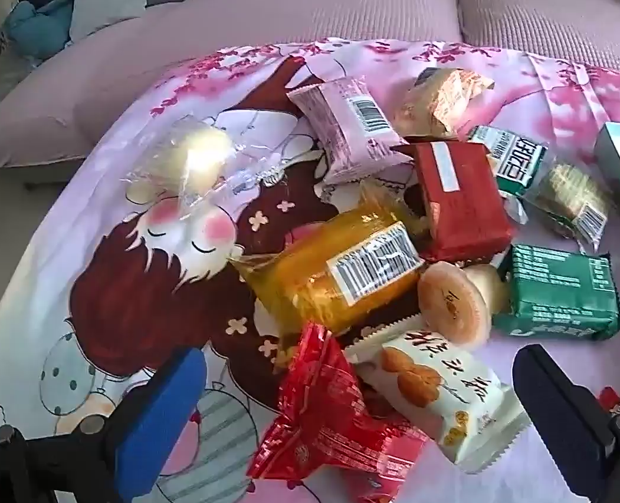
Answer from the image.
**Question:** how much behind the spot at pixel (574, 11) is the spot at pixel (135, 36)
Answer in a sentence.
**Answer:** Measured from the camera, the spot at pixel (135, 36) sits behind the spot at pixel (574, 11) by 12.4 inches.

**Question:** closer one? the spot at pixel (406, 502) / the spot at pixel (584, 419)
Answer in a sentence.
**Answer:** From the camera's viewpoint, the closer of the spot at pixel (406, 502) and the spot at pixel (584, 419) is the spot at pixel (584, 419).

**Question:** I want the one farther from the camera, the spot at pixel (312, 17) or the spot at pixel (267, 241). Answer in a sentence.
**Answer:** Of the pair the spot at pixel (312, 17) and the spot at pixel (267, 241), the one farther out is the spot at pixel (312, 17).

